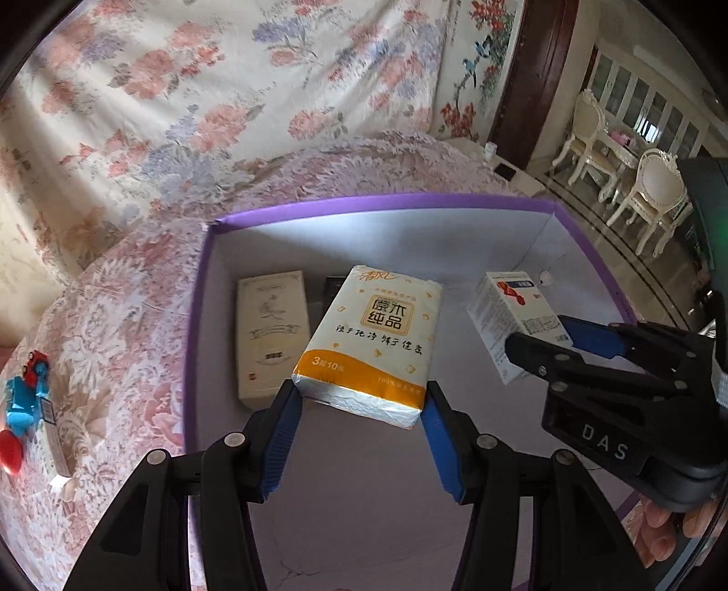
the point at (453, 542) distance from lens: 16 centimetres.
the point at (344, 218) depth value: 18 centimetres.
the point at (365, 198) camera range: 17 centimetres.
